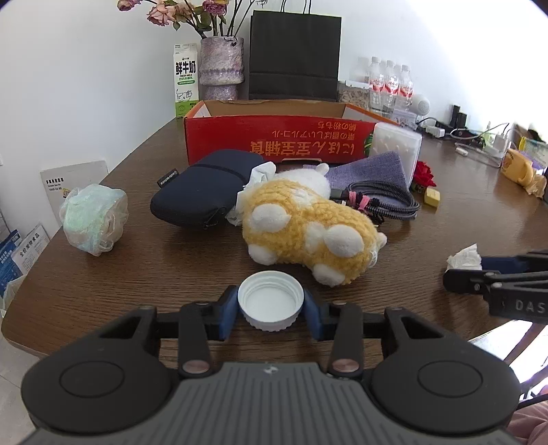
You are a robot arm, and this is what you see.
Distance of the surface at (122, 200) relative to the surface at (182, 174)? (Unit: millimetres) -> about 64 millimetres
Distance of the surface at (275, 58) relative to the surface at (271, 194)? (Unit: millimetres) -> about 629 millimetres
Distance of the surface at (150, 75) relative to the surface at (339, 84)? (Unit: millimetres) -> about 620 millimetres
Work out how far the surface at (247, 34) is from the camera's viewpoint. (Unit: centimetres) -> about 62.8 centimetres
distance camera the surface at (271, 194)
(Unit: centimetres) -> about 17.5 centimetres
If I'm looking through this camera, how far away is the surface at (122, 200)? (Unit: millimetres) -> about 202 millimetres
